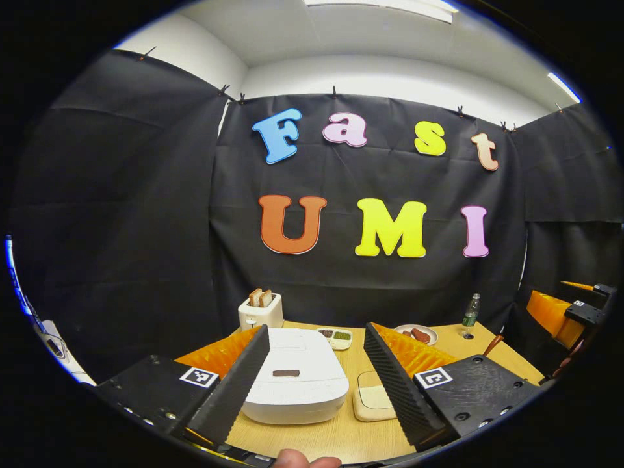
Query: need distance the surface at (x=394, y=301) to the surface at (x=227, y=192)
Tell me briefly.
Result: Roughly 95.2 centimeters.
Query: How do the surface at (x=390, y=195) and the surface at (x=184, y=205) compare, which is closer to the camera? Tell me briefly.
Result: That's the surface at (x=184, y=205).
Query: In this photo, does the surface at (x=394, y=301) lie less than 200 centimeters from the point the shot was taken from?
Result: Yep.
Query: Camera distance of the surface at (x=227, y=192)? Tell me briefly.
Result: Maybe 90.1 centimeters.
